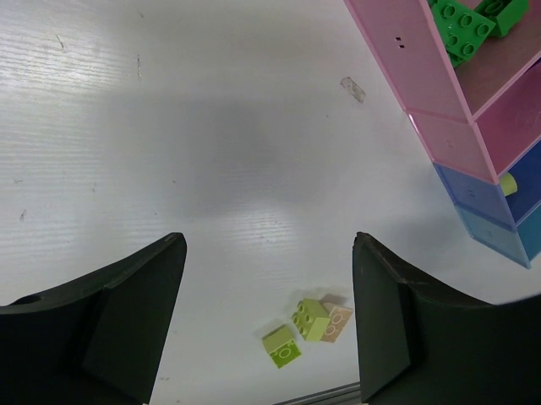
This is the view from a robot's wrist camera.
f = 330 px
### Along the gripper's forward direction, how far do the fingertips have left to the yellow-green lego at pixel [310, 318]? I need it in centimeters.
About 4.4 cm

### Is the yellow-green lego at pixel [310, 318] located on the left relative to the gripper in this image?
No

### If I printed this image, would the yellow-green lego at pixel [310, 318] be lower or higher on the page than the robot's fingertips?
Lower

